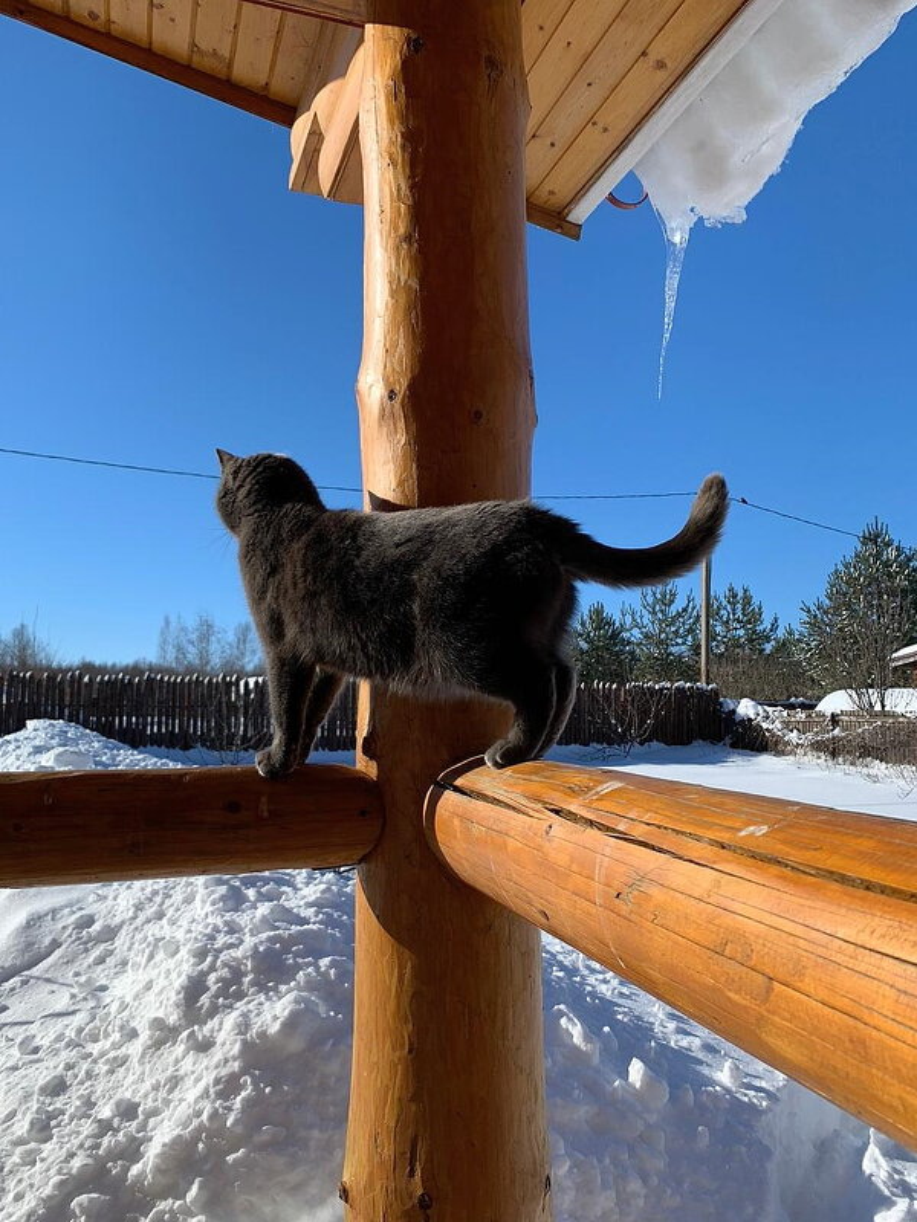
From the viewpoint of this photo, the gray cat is 96.2cm away.
